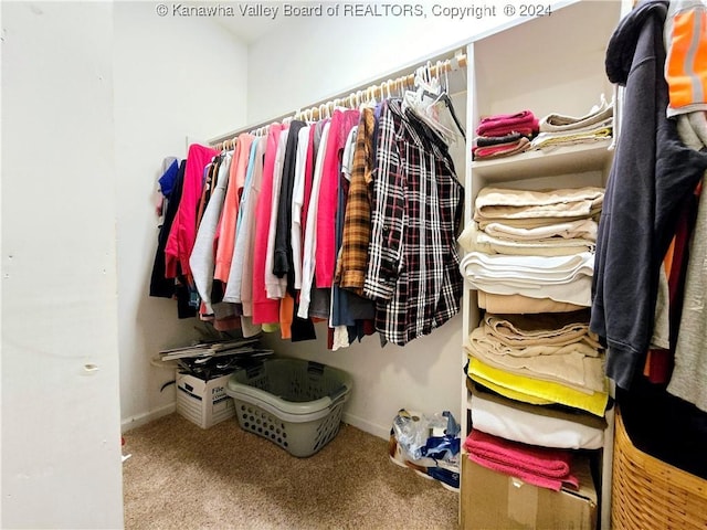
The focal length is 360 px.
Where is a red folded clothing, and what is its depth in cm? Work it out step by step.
Location: (521, 460)
Edges: (464, 443), (578, 480)
Size in the image = √((578 - 464)² + (480 - 443)²) = 120 px
Physical size ≈ 33.6 cm
Distance from the camera = focal length · physical size / size in the image = 360 · 33.6 / 120 = 100.8 cm
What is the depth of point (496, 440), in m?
1.066
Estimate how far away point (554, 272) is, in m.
0.967
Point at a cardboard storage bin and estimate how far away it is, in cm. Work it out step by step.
Location: (203, 400)
Edges: (177, 388), (234, 414)
Size in the image = √((234 - 177)² + (414 - 388)²) = 63 px
Physical size ≈ 29.8 cm
Distance from the camera = focal length · physical size / size in the image = 360 · 29.8 / 63 = 170.3 cm
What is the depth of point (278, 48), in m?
1.997
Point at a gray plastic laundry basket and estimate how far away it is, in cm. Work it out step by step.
Location: (291, 402)
Edges: (225, 391), (343, 411)
Size in the image = √((343 - 225)² + (411 - 391)²) = 120 px
Physical size ≈ 51.3 cm
Distance from the camera = focal length · physical size / size in the image = 360 · 51.3 / 120 = 153.9 cm
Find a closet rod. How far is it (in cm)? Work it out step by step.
Location: (352, 96)
Edges: (211, 145), (465, 59)
Size in the image = √((465 - 211)² + (145 - 59)²) = 268 px
Physical size ≈ 94.9 cm
Distance from the camera = focal length · physical size / size in the image = 360 · 94.9 / 268 = 127.5 cm
